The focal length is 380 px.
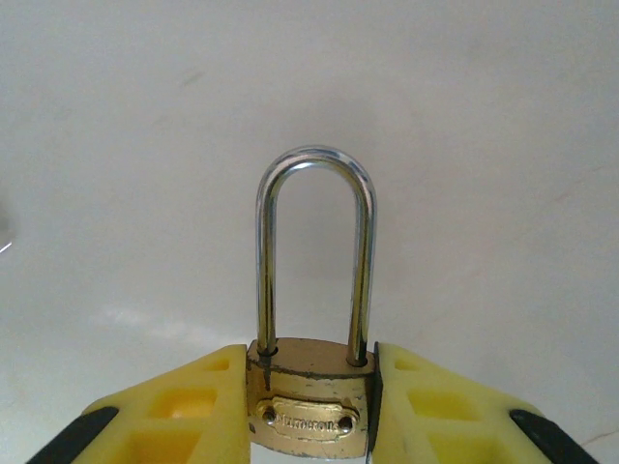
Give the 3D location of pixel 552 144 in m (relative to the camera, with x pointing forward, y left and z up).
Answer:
(0.118, -0.077, 0.028)

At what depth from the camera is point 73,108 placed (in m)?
0.12

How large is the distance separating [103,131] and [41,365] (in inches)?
3.81

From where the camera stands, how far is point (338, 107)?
0.390ft

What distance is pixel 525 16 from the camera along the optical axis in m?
0.11

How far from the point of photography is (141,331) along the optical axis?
142 millimetres

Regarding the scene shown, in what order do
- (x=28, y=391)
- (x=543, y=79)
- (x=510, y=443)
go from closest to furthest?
(x=510, y=443) → (x=543, y=79) → (x=28, y=391)

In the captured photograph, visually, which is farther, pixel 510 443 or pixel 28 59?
pixel 28 59

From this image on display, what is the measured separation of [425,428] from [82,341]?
0.14 m

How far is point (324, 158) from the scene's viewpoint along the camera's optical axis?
0.07m

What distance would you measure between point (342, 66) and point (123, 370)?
0.450 feet

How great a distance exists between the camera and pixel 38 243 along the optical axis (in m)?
0.14

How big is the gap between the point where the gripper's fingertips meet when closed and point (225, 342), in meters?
0.06

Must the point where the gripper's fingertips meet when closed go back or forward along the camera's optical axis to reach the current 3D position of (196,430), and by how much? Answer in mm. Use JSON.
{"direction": "back", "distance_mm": 35}

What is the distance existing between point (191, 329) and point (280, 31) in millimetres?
106

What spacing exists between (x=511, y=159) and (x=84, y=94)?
13.8 cm

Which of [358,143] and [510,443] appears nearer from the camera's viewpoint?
[510,443]

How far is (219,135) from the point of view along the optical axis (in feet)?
0.40

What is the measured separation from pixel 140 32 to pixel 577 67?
0.436ft

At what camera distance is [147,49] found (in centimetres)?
11.7

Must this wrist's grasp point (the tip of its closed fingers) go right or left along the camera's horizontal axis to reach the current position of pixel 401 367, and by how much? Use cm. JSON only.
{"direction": "right", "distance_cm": 1.9}

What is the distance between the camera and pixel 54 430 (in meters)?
0.16

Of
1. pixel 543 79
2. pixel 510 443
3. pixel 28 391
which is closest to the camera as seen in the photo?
pixel 510 443

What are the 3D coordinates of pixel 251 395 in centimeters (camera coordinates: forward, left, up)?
(7.9, 1.2, -3.4)

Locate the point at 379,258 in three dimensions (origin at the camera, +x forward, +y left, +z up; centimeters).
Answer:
(13.0, -2.5, -0.9)

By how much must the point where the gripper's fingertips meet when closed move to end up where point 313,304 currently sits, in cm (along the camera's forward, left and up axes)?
(4.2, -0.1, 0.8)

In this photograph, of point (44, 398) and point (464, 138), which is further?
point (44, 398)
